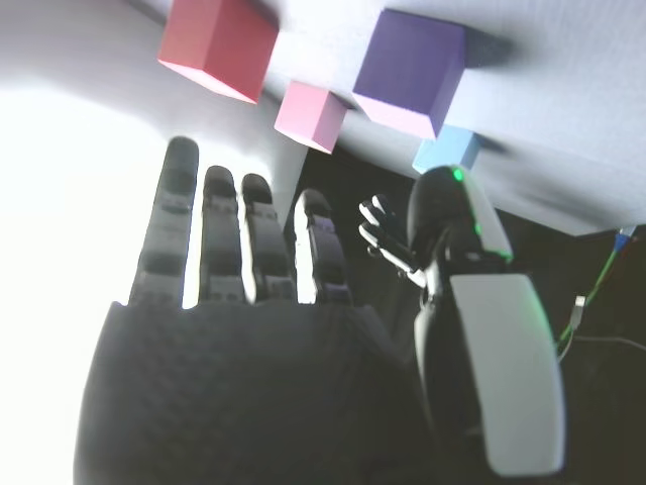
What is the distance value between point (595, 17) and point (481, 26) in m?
0.048

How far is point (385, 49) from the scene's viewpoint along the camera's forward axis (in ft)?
0.544

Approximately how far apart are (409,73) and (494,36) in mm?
46

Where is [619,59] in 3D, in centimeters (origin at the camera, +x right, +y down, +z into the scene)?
(13.6, -9.3, 13.8)

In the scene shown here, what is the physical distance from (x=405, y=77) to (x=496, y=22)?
0.155 ft

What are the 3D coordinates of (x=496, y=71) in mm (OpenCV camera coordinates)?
(105, -116, 191)

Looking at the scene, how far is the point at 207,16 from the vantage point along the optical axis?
0.208 meters

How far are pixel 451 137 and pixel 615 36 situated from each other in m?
0.217

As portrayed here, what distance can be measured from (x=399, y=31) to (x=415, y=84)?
0.030 metres

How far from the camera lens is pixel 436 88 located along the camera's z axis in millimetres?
160

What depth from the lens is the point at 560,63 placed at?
0.517 ft

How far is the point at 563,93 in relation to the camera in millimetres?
187

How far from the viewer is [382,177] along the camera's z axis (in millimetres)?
970

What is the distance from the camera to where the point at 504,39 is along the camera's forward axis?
0.156 meters

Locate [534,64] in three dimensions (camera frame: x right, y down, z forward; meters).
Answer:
(0.115, -0.107, 0.168)

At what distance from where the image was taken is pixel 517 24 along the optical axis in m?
0.141

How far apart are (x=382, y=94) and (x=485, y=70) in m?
0.080

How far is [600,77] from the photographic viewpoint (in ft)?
0.516
